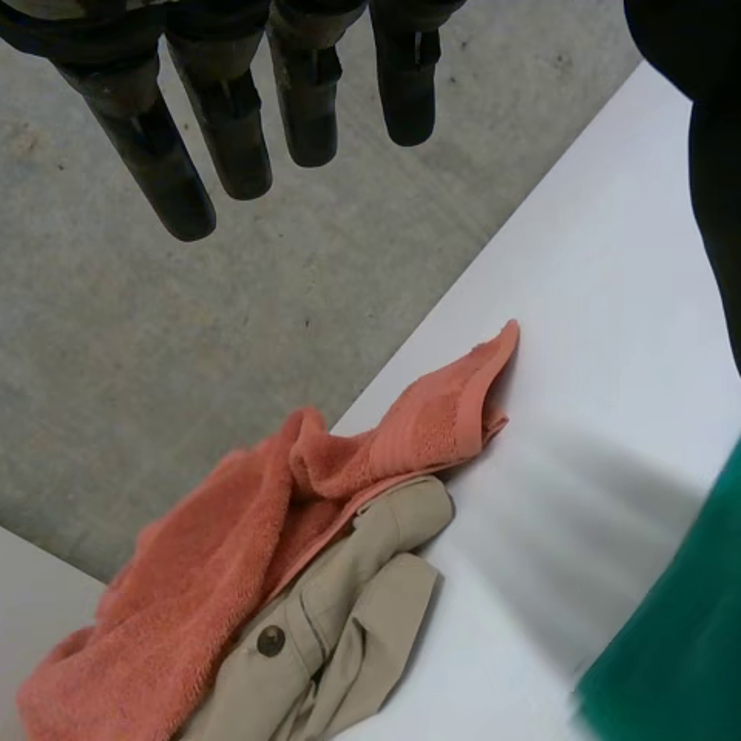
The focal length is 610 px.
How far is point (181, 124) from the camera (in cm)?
59.5
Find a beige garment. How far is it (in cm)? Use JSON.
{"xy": [341, 618], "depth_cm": 32.5}
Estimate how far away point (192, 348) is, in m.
0.64
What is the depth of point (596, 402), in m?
0.34
